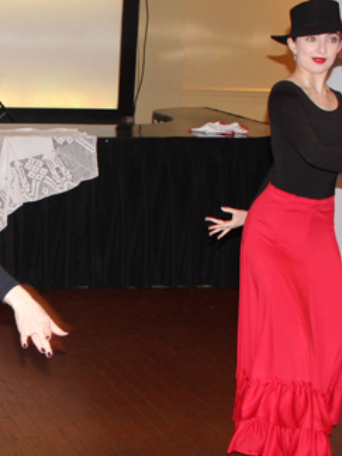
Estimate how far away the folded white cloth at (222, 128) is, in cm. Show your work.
Opposite edges: (189, 129), (248, 130)
Actual span ≈ 37.7 cm
Span in the image = √((248 - 189)² + (130 - 129)²) = 59 px
Focal length ≈ 880 px
Depth = focal length × actual span / span in the image = 880 × 37.7 / 59 = 562.3 cm
